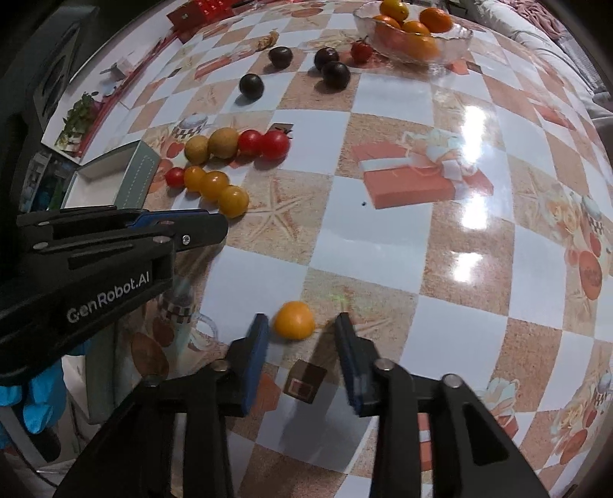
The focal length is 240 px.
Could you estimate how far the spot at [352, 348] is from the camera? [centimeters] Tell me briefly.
The spot at [352, 348] sits 8.7cm from the camera.
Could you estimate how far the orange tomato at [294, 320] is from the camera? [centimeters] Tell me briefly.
The orange tomato at [294, 320] sits 11.6cm from the camera.
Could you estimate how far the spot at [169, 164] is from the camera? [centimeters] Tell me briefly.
The spot at [169, 164] sits 19.6cm from the camera.
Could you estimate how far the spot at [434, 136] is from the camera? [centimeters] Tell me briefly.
The spot at [434, 136] sits 13.7cm from the camera.
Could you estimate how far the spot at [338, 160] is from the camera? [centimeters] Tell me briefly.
The spot at [338, 160] sits 15.0cm from the camera.
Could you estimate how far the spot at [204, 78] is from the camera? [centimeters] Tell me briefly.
The spot at [204, 78] sits 22.6cm from the camera.
